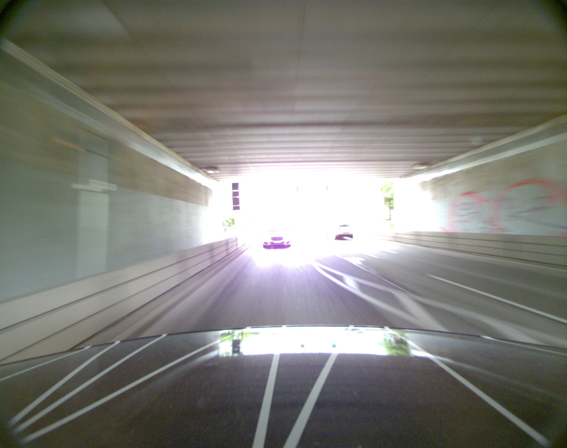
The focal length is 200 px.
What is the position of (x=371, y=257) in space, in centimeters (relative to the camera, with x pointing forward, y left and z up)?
(921, -403, -145)

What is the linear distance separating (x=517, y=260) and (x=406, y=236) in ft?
17.8

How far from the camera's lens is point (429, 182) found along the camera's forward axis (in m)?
12.9

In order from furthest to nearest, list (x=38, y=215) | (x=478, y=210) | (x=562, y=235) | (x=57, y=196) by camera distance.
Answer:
1. (x=478, y=210)
2. (x=562, y=235)
3. (x=57, y=196)
4. (x=38, y=215)

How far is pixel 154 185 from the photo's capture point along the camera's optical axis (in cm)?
765

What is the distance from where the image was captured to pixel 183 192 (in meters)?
10.0

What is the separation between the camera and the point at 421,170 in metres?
12.7

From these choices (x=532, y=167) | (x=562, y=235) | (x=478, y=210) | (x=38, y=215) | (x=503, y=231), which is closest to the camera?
(x=38, y=215)

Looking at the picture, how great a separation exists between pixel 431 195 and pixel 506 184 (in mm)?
4247

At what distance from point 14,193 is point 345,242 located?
53.3 ft

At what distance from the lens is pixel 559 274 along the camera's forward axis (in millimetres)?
5152

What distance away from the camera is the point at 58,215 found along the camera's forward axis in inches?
170

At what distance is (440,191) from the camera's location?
472 inches

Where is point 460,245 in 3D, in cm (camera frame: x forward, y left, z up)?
(817, -720, -80)

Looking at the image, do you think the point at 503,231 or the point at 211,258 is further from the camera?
the point at 503,231

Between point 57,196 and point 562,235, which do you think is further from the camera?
point 562,235

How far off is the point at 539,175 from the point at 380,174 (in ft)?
24.9

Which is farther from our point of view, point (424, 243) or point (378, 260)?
point (424, 243)

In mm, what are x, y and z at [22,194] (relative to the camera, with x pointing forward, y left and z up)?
(3717, 4887, 588)

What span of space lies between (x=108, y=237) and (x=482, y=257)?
40.2 feet

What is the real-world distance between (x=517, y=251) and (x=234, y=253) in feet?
35.6

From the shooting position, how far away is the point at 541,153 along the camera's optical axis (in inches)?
289

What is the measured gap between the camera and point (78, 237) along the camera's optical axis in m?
4.70
